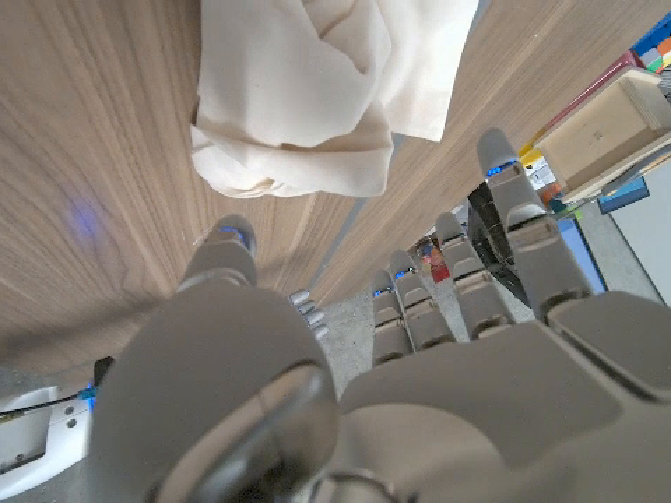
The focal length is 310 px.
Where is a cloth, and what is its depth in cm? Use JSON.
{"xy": [325, 97], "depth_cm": 15.9}
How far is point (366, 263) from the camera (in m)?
0.725
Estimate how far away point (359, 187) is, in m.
0.208
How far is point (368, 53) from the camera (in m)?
0.158
